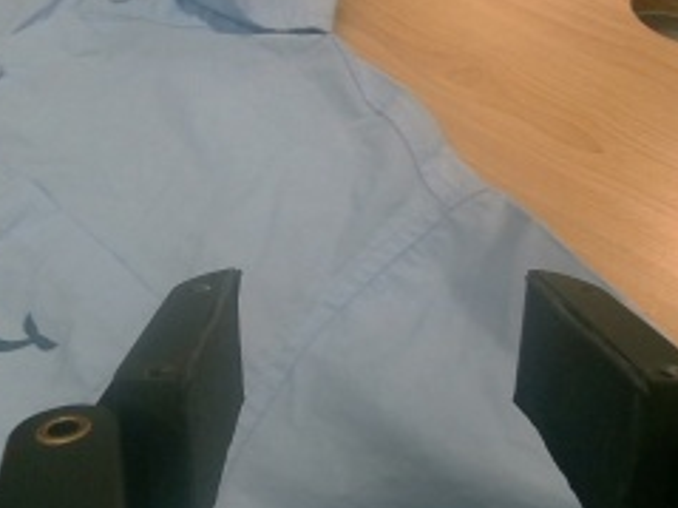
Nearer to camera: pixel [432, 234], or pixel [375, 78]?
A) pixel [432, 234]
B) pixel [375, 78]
A
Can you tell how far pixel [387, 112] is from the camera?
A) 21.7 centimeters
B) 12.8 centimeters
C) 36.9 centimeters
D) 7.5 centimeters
A
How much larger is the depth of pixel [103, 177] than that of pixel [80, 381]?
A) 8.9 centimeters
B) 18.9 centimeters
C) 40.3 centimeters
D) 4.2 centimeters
D
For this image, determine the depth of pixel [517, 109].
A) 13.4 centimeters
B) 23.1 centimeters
B
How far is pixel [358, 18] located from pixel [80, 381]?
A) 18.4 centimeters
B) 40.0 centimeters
A
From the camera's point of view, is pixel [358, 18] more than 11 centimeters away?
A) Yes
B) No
A
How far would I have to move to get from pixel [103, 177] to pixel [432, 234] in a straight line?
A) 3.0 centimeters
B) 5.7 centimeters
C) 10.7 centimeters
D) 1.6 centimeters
C
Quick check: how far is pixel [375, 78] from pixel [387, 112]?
1.7 centimeters.
